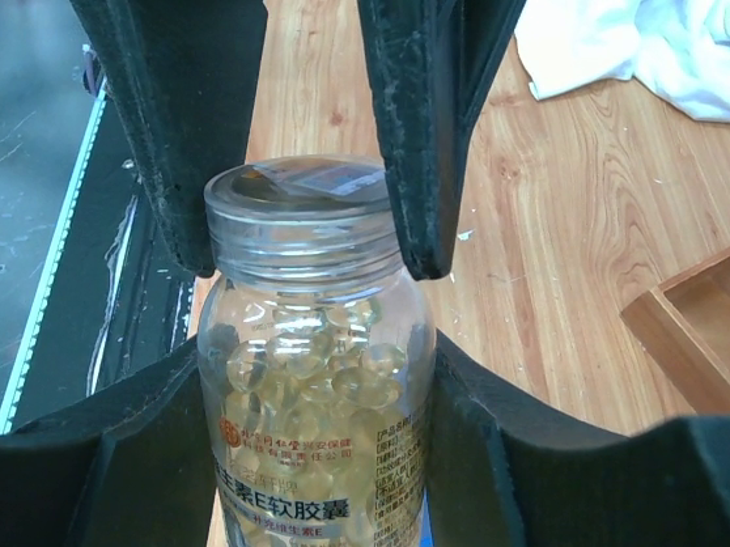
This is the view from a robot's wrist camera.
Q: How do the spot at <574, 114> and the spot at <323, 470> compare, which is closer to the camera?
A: spot at <323, 470>
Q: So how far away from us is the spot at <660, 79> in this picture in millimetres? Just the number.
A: 511
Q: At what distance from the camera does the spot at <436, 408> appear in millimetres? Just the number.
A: 109
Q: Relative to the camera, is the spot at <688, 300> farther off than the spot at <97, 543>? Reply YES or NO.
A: YES
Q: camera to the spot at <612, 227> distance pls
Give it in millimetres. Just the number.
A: 446
